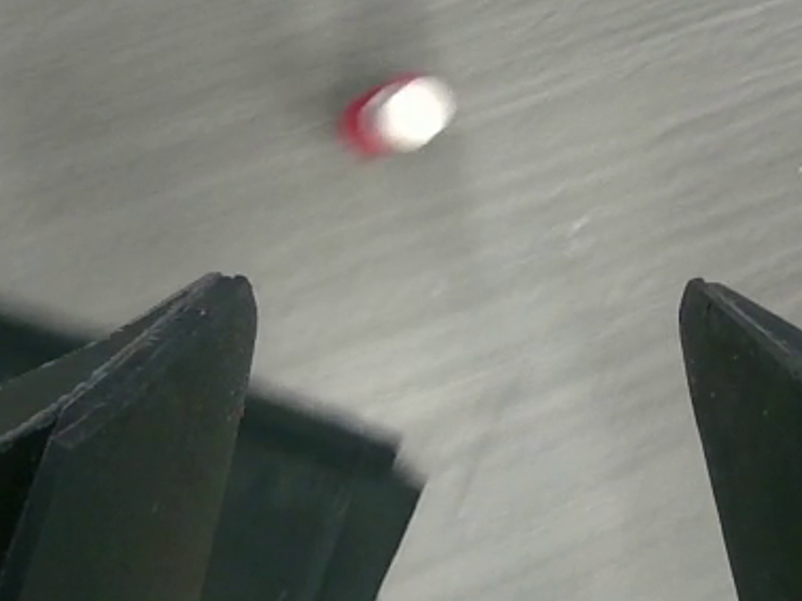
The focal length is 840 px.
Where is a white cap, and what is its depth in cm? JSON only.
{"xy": [414, 111], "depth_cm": 20.7}
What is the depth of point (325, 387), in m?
0.293
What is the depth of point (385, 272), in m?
0.295
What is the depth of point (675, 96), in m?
0.317
